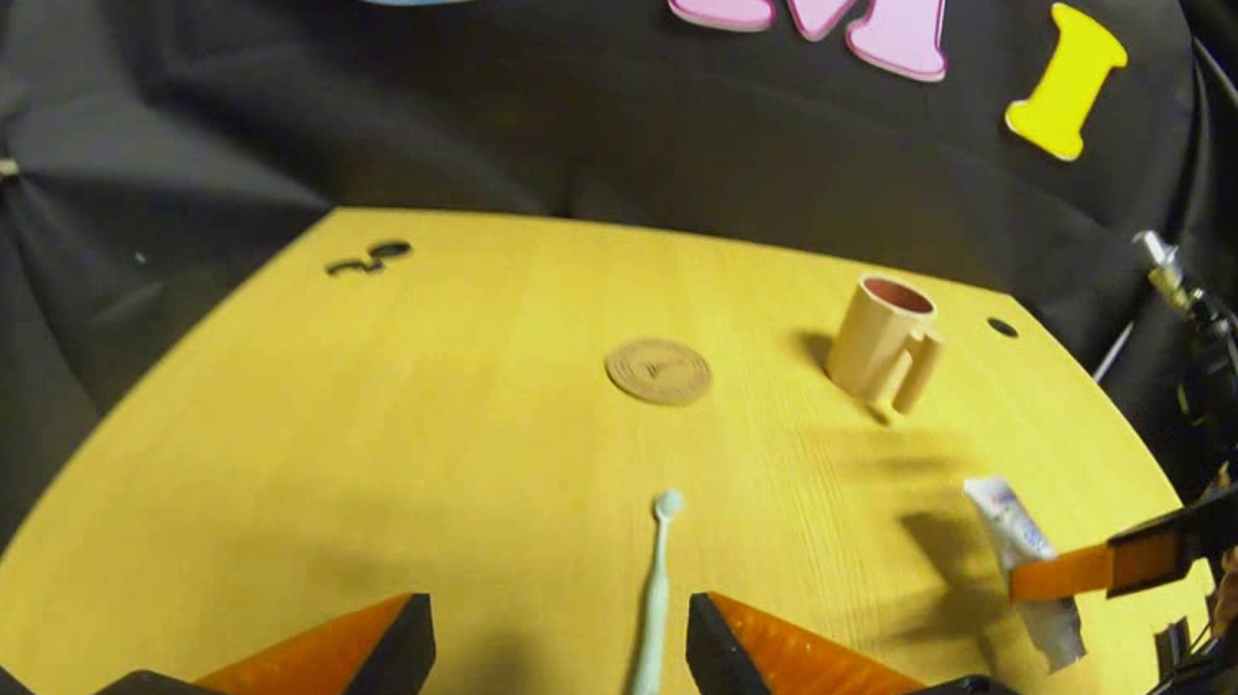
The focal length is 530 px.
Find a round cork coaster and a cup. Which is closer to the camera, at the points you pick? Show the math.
Round cork coaster: pixel (658, 370), depth ≈ 42.6 cm
Cup: pixel (878, 337), depth ≈ 38.2 cm
Depths: 38.2 < 42.6
Closer: cup
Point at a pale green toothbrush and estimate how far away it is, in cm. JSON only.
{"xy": [653, 616], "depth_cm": 24.3}
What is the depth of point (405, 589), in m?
0.25
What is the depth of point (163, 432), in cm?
31.0
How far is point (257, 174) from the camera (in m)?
0.55
